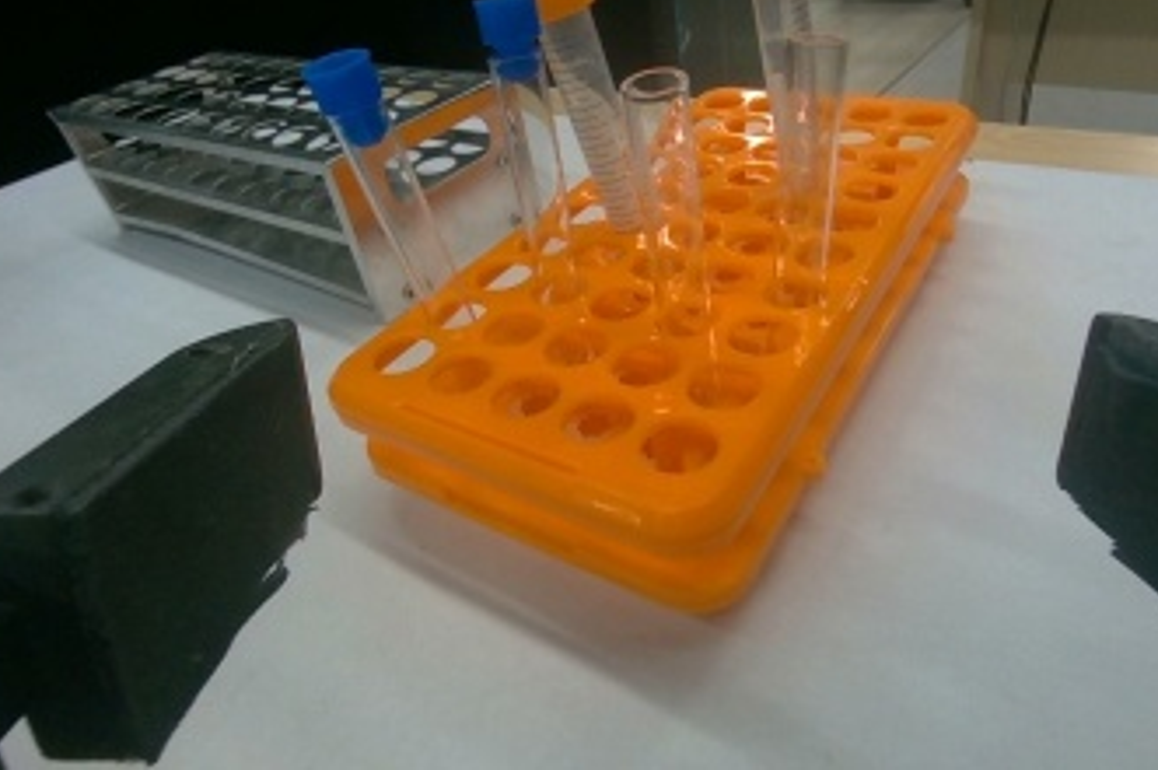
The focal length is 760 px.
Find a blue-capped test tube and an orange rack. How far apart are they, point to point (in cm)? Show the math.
Blue-capped test tube: pixel (341, 78), depth ≈ 17.7 cm
Orange rack: pixel (624, 439), depth ≈ 17.6 cm
Offset in the image plane ≈ 10.7 cm
Depth offset = 17.7 - 17.6 = 0.1 cm
Total distance = √(offset in the image plane² + depth offset²) = √(10.7² + 0.1²) = 10.7 cm
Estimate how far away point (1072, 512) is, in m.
0.20
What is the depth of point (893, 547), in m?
0.20
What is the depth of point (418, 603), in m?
0.20
